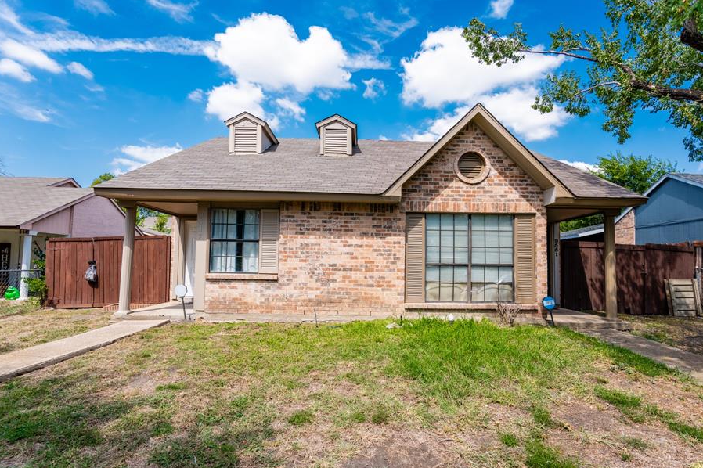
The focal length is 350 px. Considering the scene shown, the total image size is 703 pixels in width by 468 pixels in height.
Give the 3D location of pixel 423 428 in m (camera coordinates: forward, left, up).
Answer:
(3.70, -0.78, -2.09)

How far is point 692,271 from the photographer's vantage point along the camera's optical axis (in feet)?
36.3

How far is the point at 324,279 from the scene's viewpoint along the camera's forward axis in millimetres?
8541

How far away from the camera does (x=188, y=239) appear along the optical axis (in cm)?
1172

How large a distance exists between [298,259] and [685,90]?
8.92m

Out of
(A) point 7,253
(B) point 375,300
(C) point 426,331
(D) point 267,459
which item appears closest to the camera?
(D) point 267,459

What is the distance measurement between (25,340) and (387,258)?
25.2 ft

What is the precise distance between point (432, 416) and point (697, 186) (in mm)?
22049

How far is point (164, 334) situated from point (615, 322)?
10.2 metres

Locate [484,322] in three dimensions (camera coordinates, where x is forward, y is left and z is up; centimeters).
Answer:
(776, -300, -200)

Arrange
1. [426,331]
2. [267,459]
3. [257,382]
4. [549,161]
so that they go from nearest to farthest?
[267,459] < [257,382] < [426,331] < [549,161]

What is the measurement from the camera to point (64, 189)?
18.6 meters

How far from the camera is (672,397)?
4511 millimetres

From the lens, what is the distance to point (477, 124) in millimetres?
8547

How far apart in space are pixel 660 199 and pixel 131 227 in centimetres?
2621

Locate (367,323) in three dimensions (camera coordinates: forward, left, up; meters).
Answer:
(7.75, -0.37, -2.00)

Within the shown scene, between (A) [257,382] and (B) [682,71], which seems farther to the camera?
(B) [682,71]

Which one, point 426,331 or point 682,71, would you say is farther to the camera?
point 682,71

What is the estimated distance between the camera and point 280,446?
131 inches

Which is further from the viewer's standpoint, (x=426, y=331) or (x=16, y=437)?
(x=426, y=331)

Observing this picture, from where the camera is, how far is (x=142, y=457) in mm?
3156

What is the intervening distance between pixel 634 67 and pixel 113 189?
50.4 feet

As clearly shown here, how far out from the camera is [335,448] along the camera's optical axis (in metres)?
3.33
